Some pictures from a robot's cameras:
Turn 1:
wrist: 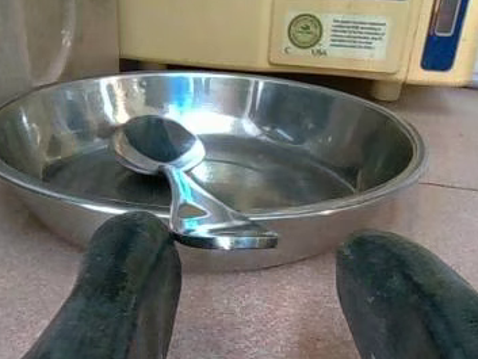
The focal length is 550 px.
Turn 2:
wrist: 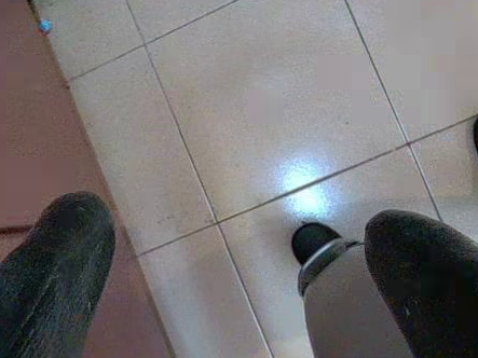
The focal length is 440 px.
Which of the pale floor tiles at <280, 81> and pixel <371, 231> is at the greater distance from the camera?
the pale floor tiles at <280, 81>
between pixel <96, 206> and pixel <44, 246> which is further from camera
pixel <96, 206>
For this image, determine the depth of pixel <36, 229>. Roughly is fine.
8 cm
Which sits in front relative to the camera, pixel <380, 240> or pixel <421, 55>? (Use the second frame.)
pixel <380, 240>
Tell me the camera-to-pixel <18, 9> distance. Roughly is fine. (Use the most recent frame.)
60 cm
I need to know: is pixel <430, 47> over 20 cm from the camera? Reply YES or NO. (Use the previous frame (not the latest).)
YES
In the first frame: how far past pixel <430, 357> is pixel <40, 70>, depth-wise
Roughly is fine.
19 cm
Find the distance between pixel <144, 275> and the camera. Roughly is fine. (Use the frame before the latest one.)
9 cm
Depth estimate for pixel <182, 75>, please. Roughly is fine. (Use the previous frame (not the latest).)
26 cm
